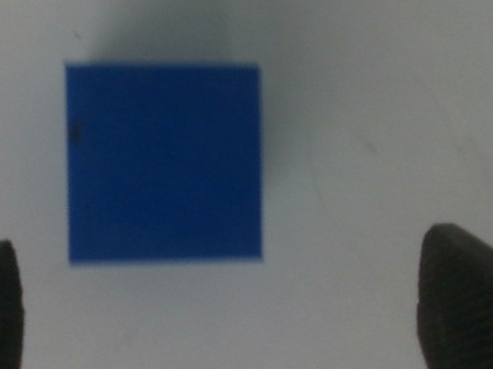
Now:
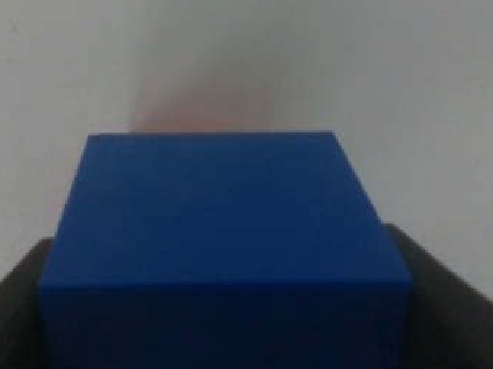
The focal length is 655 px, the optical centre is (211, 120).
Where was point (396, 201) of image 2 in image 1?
out of view
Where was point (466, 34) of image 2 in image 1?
out of view
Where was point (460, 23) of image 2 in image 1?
out of view
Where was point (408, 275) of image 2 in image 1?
on the gripper
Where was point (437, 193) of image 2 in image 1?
out of view
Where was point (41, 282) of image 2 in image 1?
on the gripper
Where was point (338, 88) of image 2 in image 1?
out of view
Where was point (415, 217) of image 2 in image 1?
out of view
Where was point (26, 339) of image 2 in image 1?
on the gripper
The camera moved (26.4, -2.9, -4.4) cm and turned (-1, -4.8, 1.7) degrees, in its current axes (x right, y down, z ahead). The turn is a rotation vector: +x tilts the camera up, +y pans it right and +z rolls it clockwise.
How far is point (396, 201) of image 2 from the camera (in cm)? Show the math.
Same point in image 1: out of view, so can't triangulate
Depth by eye ≈ 26.9 cm
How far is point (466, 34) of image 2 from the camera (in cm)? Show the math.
Same point in image 1: out of view, so can't triangulate
Depth by eye ≈ 26.8 cm
